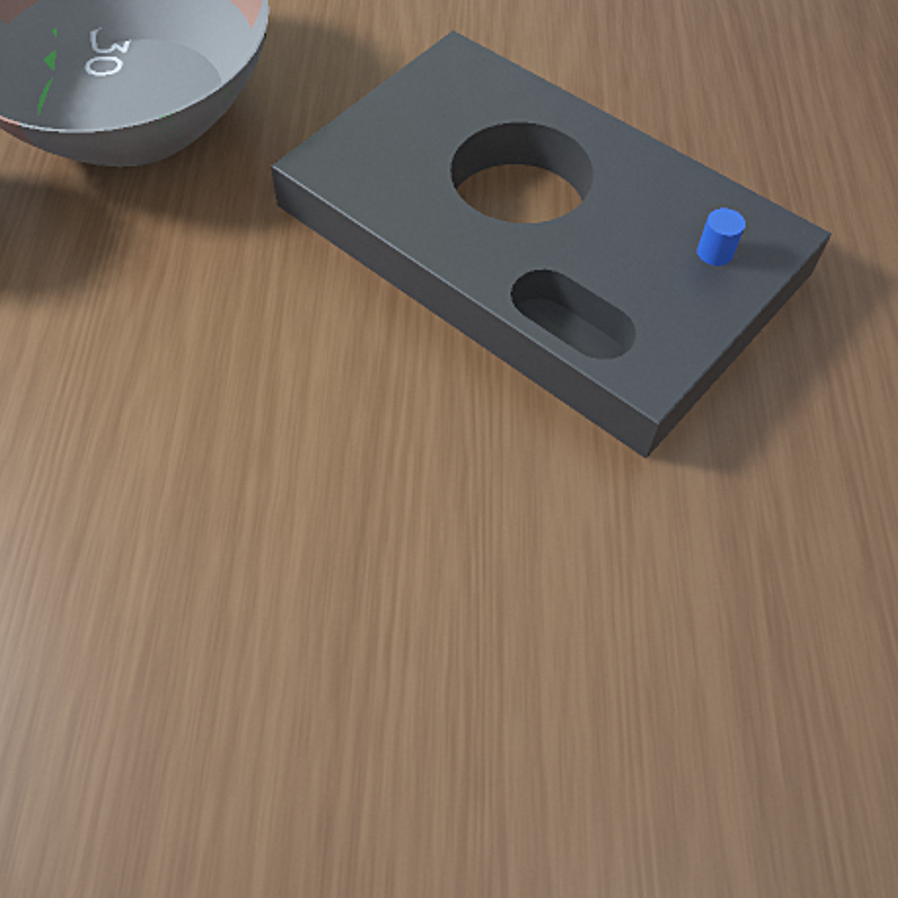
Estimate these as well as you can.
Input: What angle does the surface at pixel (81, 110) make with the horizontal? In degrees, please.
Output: 0 degrees
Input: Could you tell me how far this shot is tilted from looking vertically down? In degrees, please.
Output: 31 degrees
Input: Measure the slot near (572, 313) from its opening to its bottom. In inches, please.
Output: 0.6 inches
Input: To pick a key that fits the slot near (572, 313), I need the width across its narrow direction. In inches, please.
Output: 0.8 inches
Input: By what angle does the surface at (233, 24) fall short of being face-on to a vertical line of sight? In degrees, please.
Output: 55 degrees
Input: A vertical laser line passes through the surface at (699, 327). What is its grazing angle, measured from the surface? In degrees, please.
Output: 90 degrees
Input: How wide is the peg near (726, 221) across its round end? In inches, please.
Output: 0.4 inches
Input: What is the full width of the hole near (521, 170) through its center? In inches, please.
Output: 1.9 inches
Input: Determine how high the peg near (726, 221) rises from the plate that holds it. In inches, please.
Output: 0.5 inches
